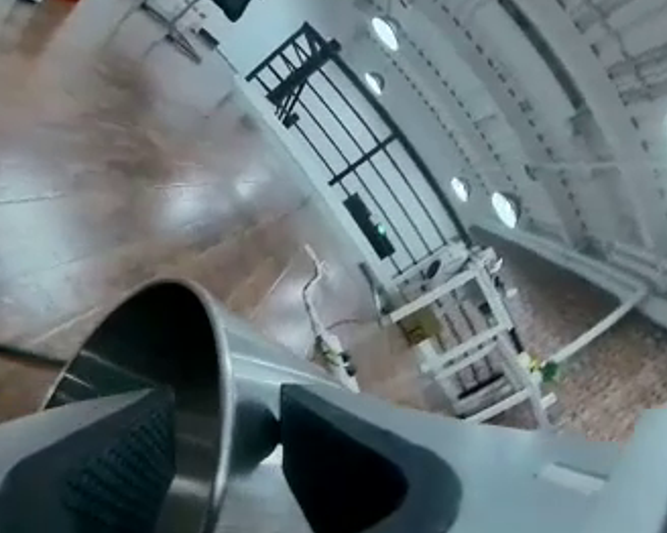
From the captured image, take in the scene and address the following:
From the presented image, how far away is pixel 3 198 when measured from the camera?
203mm

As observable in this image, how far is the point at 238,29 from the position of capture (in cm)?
357.6

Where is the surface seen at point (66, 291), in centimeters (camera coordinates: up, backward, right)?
(-3.5, -24.5, -28.1)

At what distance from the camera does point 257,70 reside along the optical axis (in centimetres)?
278.2

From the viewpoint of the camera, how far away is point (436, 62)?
523.1 cm

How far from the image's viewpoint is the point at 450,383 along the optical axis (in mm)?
3440

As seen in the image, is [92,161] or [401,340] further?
[401,340]

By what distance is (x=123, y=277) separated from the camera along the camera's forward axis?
0.34 m

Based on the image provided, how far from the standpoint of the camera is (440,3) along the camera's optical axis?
372.4 centimetres

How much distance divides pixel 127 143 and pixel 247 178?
2.044ft

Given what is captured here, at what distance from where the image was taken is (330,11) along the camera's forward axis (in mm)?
4577

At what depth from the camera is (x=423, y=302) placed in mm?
2348

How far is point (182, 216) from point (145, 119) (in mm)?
329

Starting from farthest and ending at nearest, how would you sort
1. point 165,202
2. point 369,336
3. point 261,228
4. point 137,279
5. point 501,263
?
point 501,263 → point 369,336 → point 261,228 → point 165,202 → point 137,279

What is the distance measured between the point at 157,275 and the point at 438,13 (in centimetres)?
532.5

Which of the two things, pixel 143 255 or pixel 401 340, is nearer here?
pixel 143 255

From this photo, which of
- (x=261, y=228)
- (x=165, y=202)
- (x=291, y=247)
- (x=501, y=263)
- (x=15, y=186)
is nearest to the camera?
(x=15, y=186)

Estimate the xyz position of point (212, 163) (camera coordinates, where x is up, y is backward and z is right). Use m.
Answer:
(0.320, -0.854, -0.359)

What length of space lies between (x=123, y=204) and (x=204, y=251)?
191mm

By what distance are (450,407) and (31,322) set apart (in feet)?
11.37

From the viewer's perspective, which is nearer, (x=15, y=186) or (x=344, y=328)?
(x=15, y=186)

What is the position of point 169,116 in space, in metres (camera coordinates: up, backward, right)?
(0.456, -0.757, -0.466)

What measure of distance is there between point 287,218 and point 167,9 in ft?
9.75
